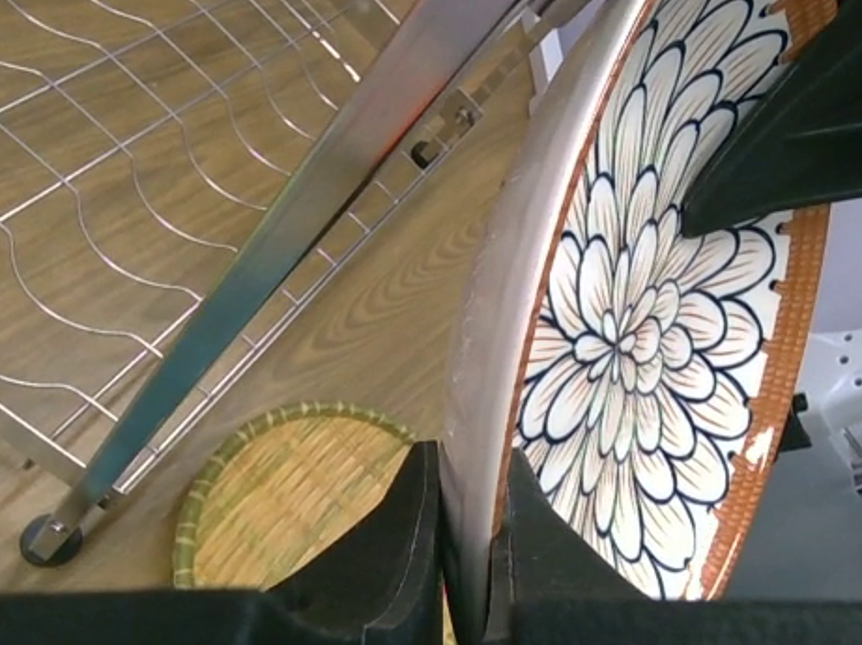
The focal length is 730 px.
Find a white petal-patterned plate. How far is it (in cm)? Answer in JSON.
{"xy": [627, 350], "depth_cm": 19.7}
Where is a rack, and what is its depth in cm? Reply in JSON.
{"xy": [124, 75], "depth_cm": 43.6}
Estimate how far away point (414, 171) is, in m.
0.570
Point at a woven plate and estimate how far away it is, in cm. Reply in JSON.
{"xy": [307, 468], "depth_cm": 40.9}
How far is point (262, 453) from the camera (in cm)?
39.2
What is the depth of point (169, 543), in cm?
36.1
